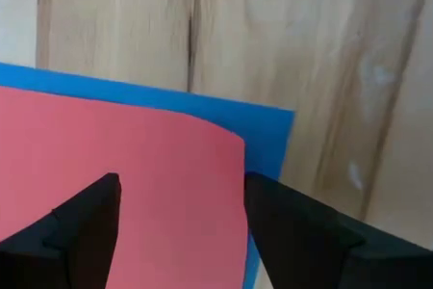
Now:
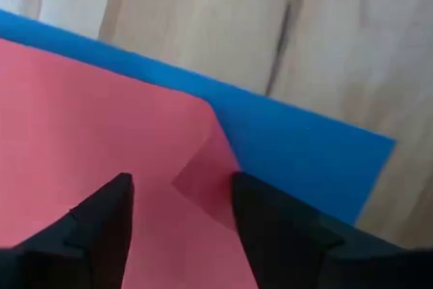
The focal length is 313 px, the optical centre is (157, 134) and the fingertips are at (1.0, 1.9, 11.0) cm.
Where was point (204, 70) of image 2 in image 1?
[134, 81]
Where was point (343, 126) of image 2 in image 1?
[252, 107]
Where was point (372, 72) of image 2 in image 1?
[266, 61]
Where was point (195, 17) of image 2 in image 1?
[117, 37]
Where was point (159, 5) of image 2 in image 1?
[83, 31]
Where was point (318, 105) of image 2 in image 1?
[230, 93]
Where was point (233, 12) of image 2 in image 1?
[147, 29]
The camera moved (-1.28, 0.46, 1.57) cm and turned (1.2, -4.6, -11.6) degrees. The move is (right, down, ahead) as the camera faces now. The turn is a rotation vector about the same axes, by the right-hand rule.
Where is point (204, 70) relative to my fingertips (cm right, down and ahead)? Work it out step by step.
Match in image 1: (134, 81)
Lens distortion: small
Without the rotation = (134, 81) rotated by (-1.2, 4.6, 11.6) degrees = (169, 87)
Disparity in x = 169 − 204 = -35 px
Pixels from centre = 169 − 157 = 12 px
Depth = (focal length × move right − pixels from centre × move ahead) ÷ disparity = (313 × (-1.28) − 12 × 1.57) ÷ (-35) = (-400.64 − 18.84) ÷ (-35) = -419.48 ÷ (-35) = 12.0 cm
Right of the camera = (x − centre x) × depth ÷ focal length = (204 − 157) × 12.0 ÷ 313 = 1.8 cm
Down from the camera = (y − centre y) × depth ÷ focal length = (70 − 134) × 12.0 ÷ 313 = -2.5 cm
Offset = (right, down, depth) − fingertips = (1.8, -2.5, 12.0) − (1.0, 1.9, 11.0) = (0.8, -4.4, 1.0) cm
Between the fingers? no
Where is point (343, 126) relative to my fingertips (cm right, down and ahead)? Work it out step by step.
Match in image 1: (252, 107)
Lens distortion: small
Without the rotation = (252, 107) rotated by (-1.2, 4.6, 11.6) degrees = (283, 136)
Disparity in x = 283 − 343 = -60 px
Pixels from centre = 283 − 157 = 126 px
Depth = (focal length × move right − pixels from centre × move ahead) ÷ disparity = (313 × (-1.28) − 126 × 1.57) ÷ (-60) = (-400.64 − 197.82) ÷ (-60) = -598.46 ÷ (-60) = 10.0 cm
Right of the camera = (x − centre x) × depth ÷ focal length = (343 − 157) × 10.0 ÷ 313 = 5.9 cm
Down from the camera = (y − centre y) × depth ÷ focal length = (126 − 134) × 10.0 ÷ 313 = -0.3 cm
Offset = (right, down, depth) − fingertips = (5.9, -0.3, 10.0) − (1.0, 1.9, 11.0) = (4.9, -2.2, -1.0) cm
Between the fingers? no
